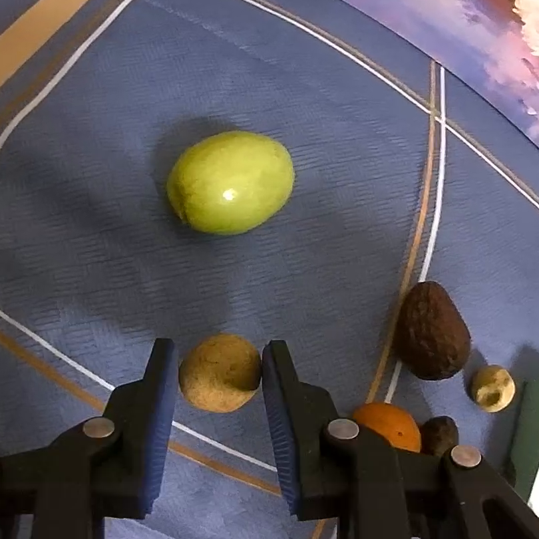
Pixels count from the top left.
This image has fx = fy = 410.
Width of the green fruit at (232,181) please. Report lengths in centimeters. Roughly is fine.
5 cm.

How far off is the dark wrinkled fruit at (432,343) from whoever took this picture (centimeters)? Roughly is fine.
15 cm.

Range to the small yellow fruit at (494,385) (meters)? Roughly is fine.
0.16 m.

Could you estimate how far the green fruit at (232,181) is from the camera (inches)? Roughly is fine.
6 in.

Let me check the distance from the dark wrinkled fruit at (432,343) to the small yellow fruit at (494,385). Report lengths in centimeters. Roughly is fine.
6 cm.

